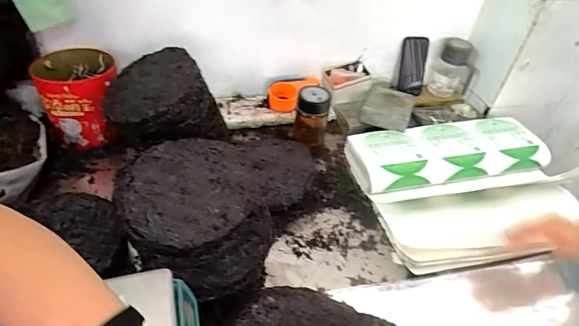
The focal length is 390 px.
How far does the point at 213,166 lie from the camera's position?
24.95 inches

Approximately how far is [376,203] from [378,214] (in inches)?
1.27

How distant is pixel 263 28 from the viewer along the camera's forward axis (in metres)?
1.029

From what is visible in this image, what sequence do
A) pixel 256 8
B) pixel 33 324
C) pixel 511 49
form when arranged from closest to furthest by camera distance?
pixel 33 324
pixel 256 8
pixel 511 49

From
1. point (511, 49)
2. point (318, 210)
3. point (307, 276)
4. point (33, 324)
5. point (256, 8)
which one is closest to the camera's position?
point (33, 324)

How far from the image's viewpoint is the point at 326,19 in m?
0.974

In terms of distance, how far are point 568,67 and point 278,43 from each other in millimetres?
809

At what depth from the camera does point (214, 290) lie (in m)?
0.592

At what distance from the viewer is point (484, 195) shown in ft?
2.956

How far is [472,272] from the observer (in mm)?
744

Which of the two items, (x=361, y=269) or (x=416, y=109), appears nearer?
(x=361, y=269)

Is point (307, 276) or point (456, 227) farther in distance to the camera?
point (456, 227)

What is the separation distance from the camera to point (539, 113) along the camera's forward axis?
3.789ft

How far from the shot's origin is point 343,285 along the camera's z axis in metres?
0.720

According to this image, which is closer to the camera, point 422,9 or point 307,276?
point 307,276

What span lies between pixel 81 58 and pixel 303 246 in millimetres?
661

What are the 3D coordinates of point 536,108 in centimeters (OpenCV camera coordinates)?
(72.1, -16.0, 113.5)

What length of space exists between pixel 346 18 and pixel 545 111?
0.671 m

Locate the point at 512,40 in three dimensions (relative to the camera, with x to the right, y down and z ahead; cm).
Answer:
(75.3, -41.2, 131.0)

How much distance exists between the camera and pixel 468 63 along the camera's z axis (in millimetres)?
1132

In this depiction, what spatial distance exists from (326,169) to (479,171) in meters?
0.367

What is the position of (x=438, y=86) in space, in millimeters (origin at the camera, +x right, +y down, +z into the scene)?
(476, -247, 1245)

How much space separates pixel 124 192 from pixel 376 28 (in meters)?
0.792
